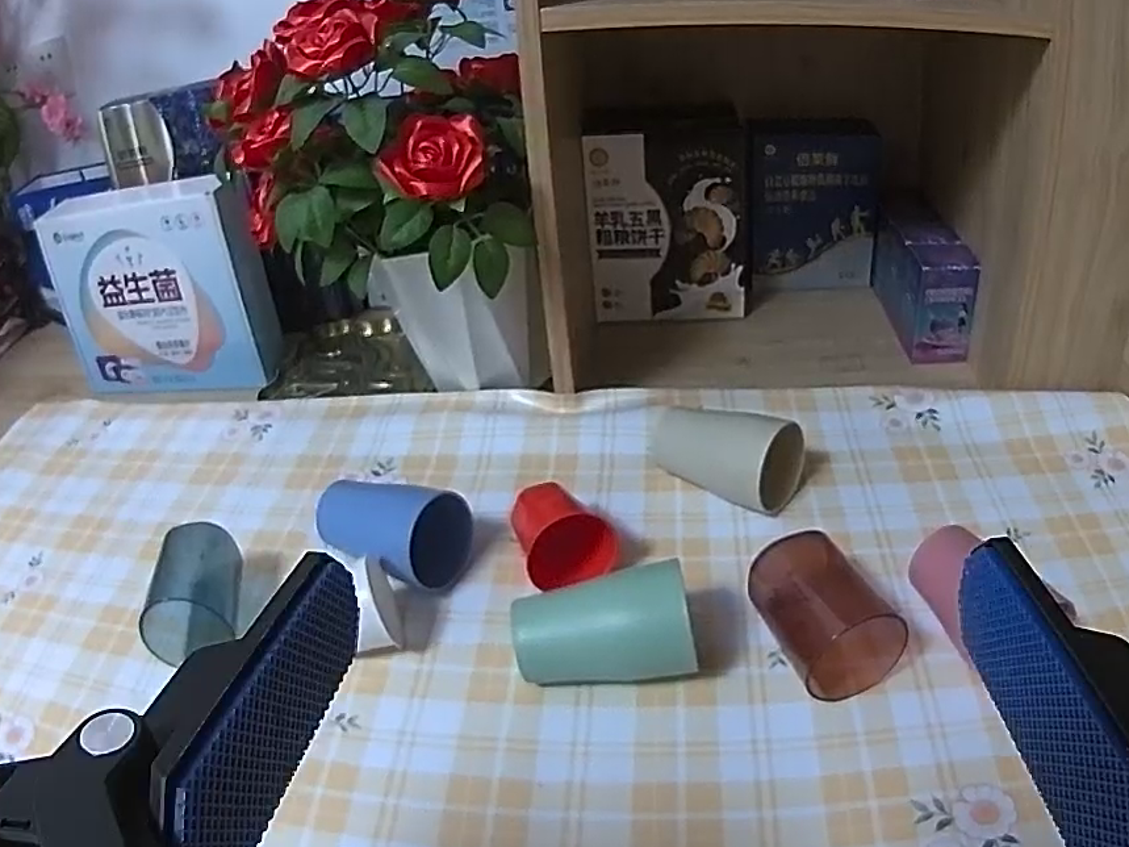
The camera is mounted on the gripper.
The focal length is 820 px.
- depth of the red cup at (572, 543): 0.545 metres
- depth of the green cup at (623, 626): 0.448 metres
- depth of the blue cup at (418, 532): 0.535 metres
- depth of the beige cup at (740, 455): 0.587 metres
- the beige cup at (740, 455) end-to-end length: 0.123 metres
